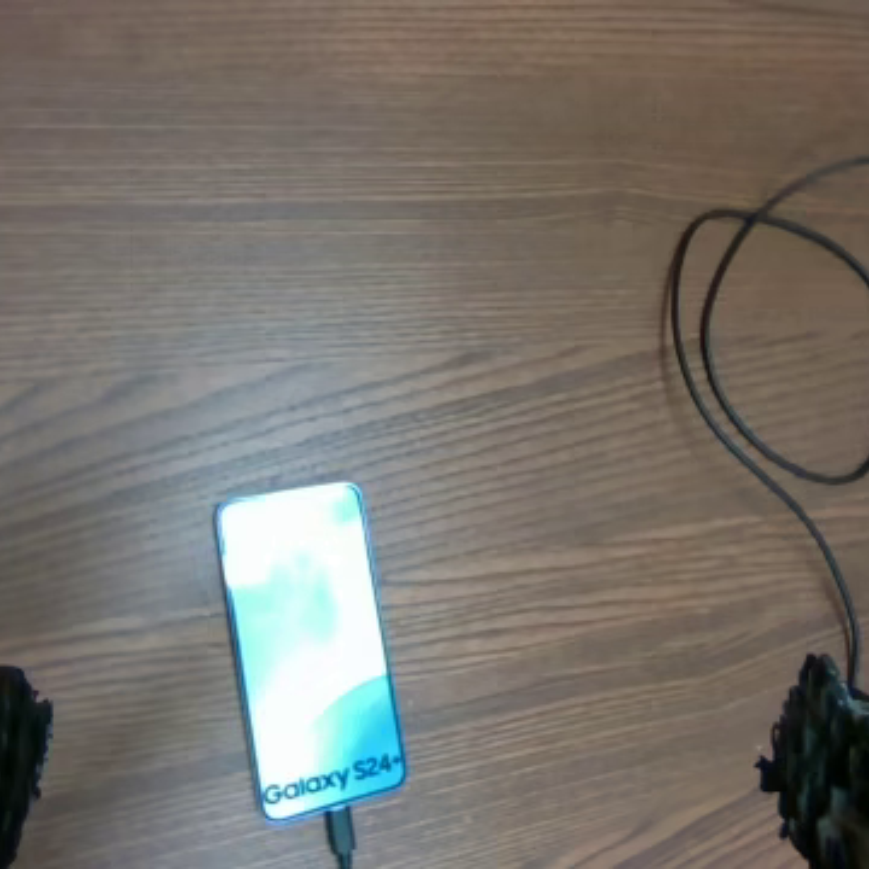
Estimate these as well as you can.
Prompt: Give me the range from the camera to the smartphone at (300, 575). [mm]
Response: about 403 millimeters

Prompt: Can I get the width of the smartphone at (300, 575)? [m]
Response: about 0.074 meters

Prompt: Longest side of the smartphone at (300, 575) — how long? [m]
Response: about 0.159 meters

